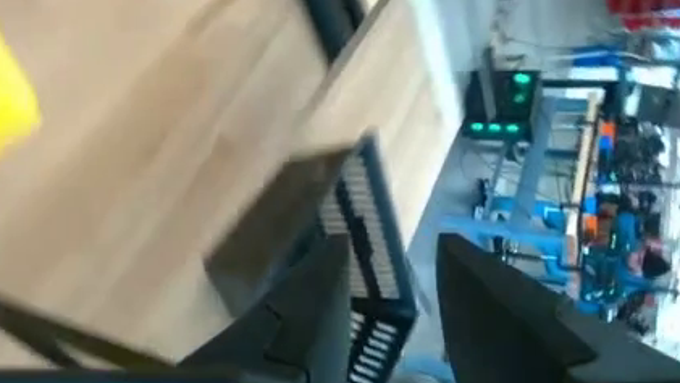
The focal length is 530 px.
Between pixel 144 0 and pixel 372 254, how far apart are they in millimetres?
253

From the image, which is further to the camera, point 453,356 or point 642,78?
point 642,78

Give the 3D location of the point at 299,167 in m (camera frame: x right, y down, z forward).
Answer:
(-0.025, -0.015, 0.316)

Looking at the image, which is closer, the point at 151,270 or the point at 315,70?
the point at 151,270

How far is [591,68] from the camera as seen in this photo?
2.770 m

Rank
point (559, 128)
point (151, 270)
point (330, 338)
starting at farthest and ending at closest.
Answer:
point (559, 128) > point (151, 270) > point (330, 338)

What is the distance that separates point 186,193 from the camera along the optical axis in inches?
17.43

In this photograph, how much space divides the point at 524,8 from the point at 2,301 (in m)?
2.825

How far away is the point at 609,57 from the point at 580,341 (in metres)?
3.128

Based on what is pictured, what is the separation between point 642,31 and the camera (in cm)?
301.5

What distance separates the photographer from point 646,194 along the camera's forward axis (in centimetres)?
272.7

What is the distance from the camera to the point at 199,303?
1.549 feet

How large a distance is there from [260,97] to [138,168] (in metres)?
0.162

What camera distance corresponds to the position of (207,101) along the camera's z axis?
1.480 feet

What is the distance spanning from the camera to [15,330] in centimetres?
32.8

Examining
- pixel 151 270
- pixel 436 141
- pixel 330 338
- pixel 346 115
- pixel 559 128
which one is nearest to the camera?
pixel 330 338

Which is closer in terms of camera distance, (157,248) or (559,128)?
(157,248)

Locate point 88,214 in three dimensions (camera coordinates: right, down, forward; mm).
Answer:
(-176, 16, 362)

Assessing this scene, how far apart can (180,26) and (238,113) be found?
102 millimetres

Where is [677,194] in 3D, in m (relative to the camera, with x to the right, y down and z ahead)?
(1.825, 0.016, 2.802)

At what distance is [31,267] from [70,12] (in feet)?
0.548

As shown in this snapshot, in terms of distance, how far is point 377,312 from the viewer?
1.151ft

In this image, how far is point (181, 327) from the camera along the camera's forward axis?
455 mm
